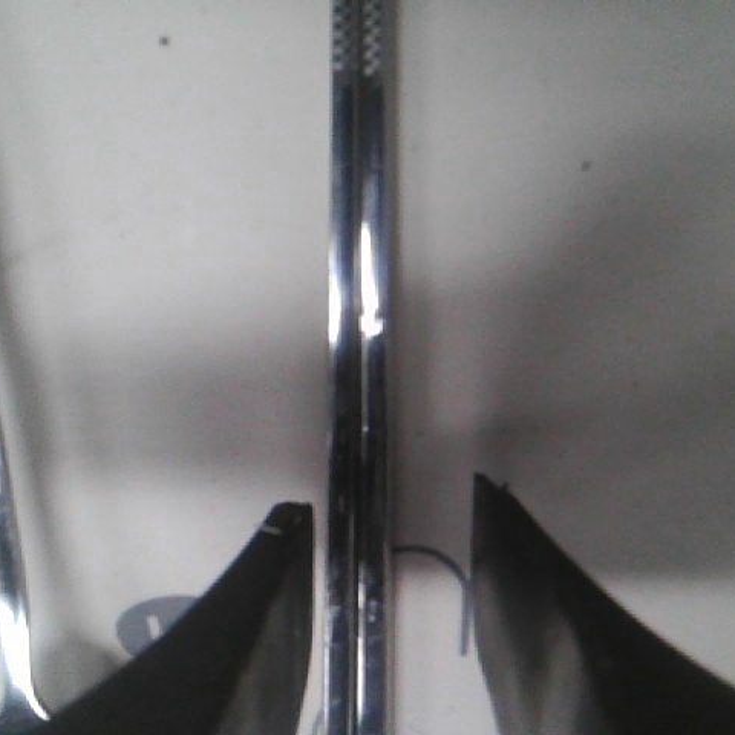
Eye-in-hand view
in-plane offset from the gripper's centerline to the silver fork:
Left: 73 mm and down: 47 mm.
